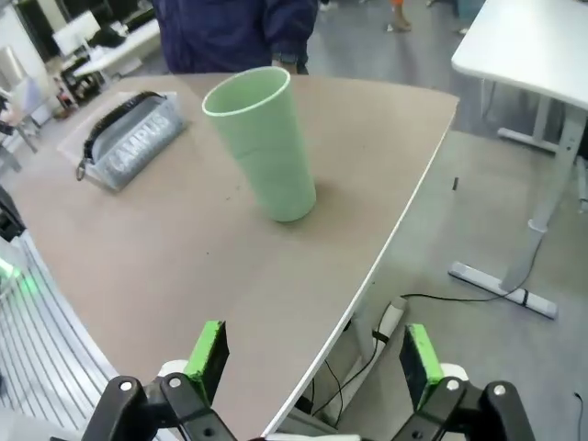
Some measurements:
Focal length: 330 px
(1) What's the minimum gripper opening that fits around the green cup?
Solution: I'd put it at 0.071 metres.
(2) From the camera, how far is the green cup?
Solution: About 0.339 metres.
